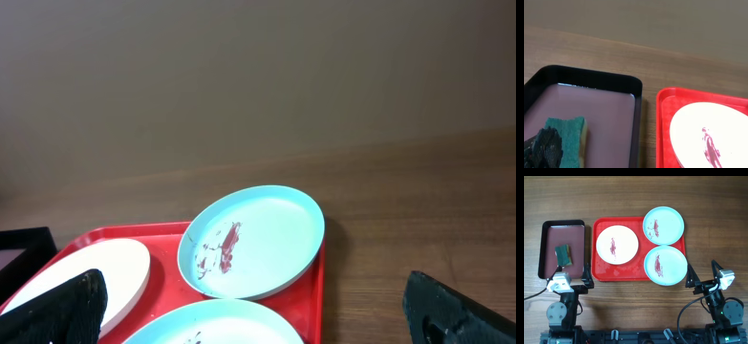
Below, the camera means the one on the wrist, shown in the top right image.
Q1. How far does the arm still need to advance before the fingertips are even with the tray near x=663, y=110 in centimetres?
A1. 22.4cm.

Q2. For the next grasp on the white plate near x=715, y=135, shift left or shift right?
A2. Right.

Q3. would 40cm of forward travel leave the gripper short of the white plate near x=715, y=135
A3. No.

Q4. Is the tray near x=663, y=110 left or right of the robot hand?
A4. Right.

